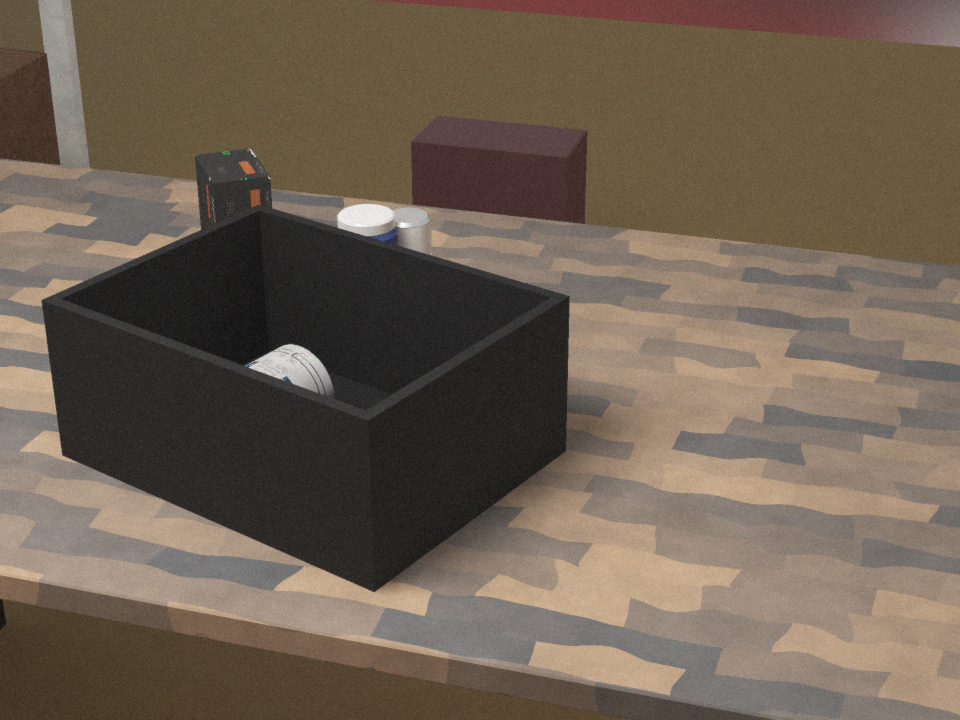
Depth to the spot at pixel (400, 215), please. Give it in feet. Just the number.
6
Depth to the spot at pixel (266, 647), please. Give it in feet. Just the number.
5
Depth to the spot at pixel (435, 529), please. Give it in feet. Just the number.
5
Depth to the spot at pixel (261, 555), please. Give it in feet. Just the number.
5
Depth to the spot at pixel (209, 456), please. Give it in feet. Just the number.
5
Depth to the spot at pixel (820, 241), please. Give it in feet. Just the number.
14
